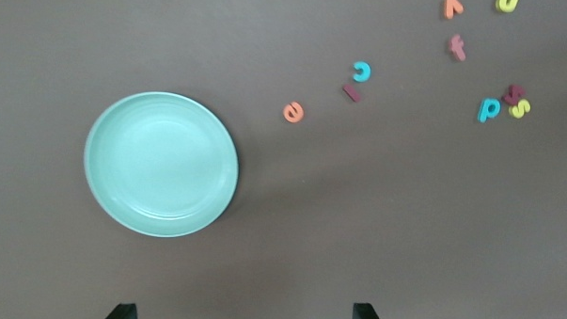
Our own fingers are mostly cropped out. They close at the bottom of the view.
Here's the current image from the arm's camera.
left-right and up-down from the tool axis to the plate at column 163, row 165 = left 13 centimetres; up 4 centimetres
fingers to the plate at column 163, row 165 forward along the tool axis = 34 centimetres
